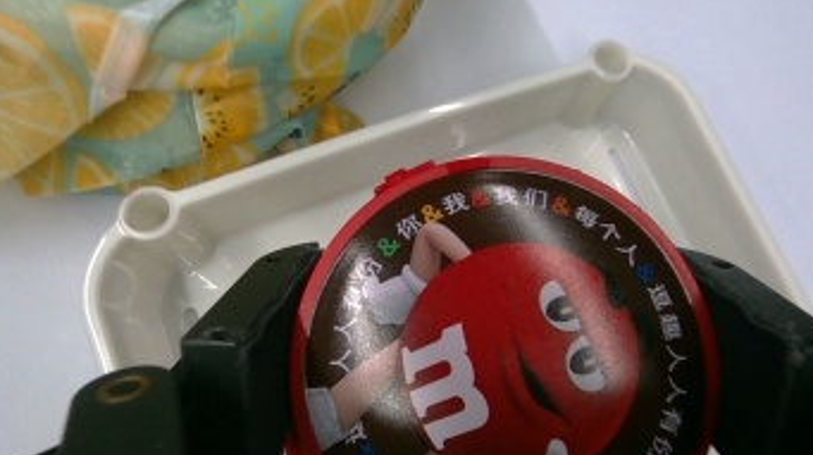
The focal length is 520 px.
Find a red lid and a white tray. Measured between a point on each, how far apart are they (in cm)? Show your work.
Red lid: pixel (504, 375), depth ≈ 7.4 cm
White tray: pixel (604, 117), depth ≈ 21.8 cm
Offset across the image ≈ 9.3 cm
Depth offset = 21.8 − 7.4 = 14.4 cm
Distance = √(offset across the image² + depth offset²) = √(9.3² + 14.4²) = 17.1 cm
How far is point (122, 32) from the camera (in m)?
0.126
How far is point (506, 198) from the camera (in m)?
0.077
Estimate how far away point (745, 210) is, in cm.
18.0
